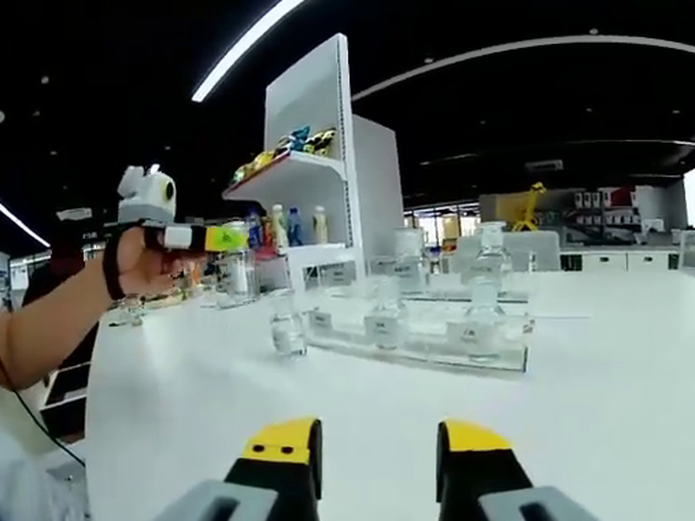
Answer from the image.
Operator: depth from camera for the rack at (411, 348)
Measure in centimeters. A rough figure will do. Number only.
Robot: 32
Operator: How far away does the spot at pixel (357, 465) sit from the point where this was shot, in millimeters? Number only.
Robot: 152
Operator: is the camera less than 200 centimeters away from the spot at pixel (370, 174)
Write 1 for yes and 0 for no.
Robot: 0
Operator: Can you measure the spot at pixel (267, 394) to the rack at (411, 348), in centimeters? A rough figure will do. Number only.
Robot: 17
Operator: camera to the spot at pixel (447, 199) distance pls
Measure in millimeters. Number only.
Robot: 5223
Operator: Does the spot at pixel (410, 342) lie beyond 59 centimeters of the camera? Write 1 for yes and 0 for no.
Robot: 0
